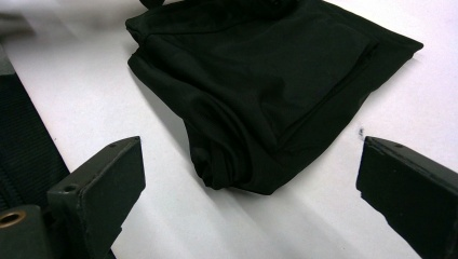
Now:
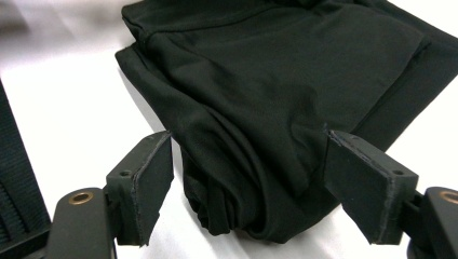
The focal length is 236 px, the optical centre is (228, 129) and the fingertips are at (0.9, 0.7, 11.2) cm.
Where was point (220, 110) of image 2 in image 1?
[212, 91]
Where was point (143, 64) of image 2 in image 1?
[147, 64]
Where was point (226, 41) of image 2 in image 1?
[211, 43]
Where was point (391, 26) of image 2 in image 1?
[344, 32]
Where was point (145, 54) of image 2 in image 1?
[146, 55]
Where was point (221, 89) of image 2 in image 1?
[210, 75]
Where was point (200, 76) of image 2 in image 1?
[192, 66]
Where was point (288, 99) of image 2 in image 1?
[261, 87]
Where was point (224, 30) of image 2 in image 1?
[208, 36]
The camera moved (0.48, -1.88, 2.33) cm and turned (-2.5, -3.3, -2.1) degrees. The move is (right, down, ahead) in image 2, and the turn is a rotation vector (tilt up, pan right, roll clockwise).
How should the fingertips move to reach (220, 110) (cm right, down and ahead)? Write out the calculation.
Same point in image 1: (212, 91)
Lens distortion: small
Without the rotation = (212, 91) rotated by (2.5, 3.3, 2.1) degrees = (227, 80)
Parallax in y = 80 - 110 = -30 px
Pixels from centre = 80 - 129 = -49 px
Depth = (focal length · move down - pixels from centre · move ahead) / parallax = (236 · (-1.88) - (-49) · 2.33) / (-30) = (-443.68 - (-114.17)) / (-30) = -329.51 / (-30) = 11.0 cm
Right of the camera = (x - centre x) · depth / focal length = (220 - 228) · 11.0 / 236 = -0.4 cm
Down from the camera = (y - centre y) · depth / focal length = (110 - 129) · 11.0 / 236 = -0.9 cm
Offset = (right, down, depth) - fingertips = (-0.4, -0.9, 11.0) - (0.9, 0.7, 11.2) = (-1.3, -1.6, -0.2) cm
Between the fingers? maybe
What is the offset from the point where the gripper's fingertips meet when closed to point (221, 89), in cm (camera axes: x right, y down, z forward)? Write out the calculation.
Same point in image 1: (210, 75)
Lens distortion: small
Without the rotation = (210, 75) rotated by (2.5, 3.3, 2.1) degrees = (226, 64)
Parallax in y = 64 - 89 = -25 px
Pixels from centre = 64 - 129 = -65 px
Depth = (focal length · move down - pixels from centre · move ahead) / parallax = (236 · (-1.88) - (-65) · 2.33) / (-25) = (-443.68 - (-151.45)) / (-25) = -292.23 / (-25) = 11.7 cm
Right of the camera = (x - centre x) · depth / focal length = (221 - 228) · 11.7 / 236 = -0.3 cm
Down from the camera = (y - centre y) · depth / focal length = (89 - 129) · 11.7 / 236 = -2.0 cm
Offset = (right, down, depth) - fingertips = (-0.3, -2.0, 11.7) - (0.9, 0.7, 11.2) = (-1.2, -2.7, 0.5) cm
Between the fingers? no
